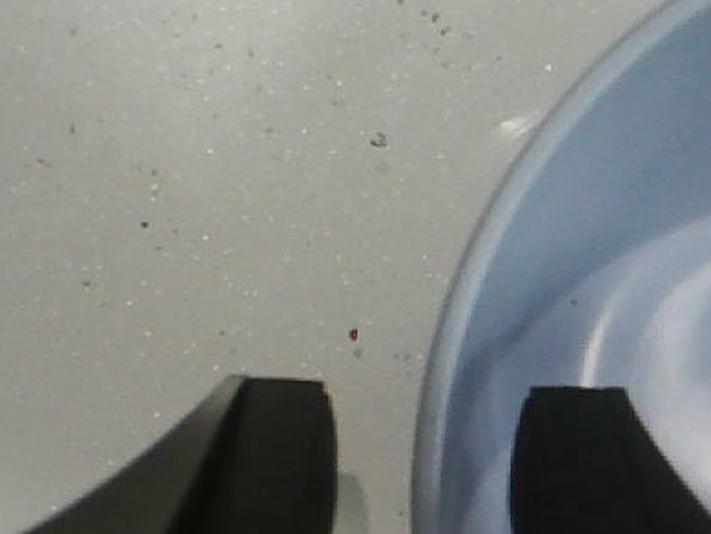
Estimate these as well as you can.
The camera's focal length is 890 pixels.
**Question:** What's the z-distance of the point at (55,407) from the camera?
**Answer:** 159 mm.

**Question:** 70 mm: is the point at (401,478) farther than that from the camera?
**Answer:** Yes.

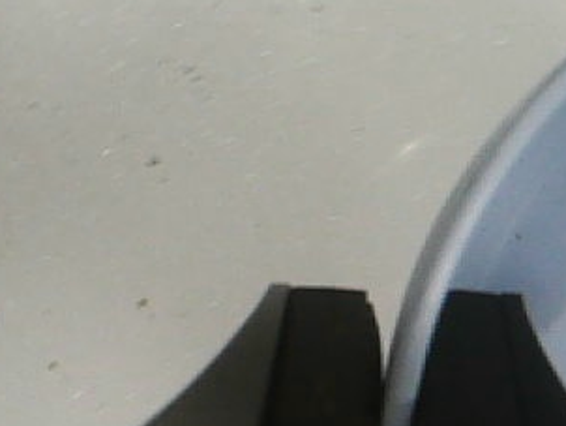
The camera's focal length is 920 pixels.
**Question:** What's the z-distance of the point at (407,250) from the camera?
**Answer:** 228 mm.

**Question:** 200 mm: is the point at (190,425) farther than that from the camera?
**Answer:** No.

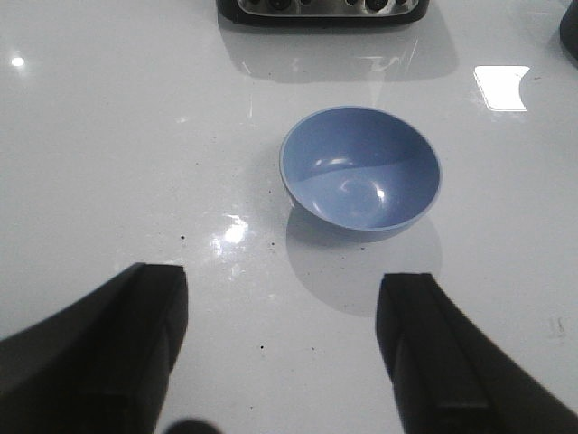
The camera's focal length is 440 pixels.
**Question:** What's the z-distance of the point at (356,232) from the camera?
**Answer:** 336 mm.

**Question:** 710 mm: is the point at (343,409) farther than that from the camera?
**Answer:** No.

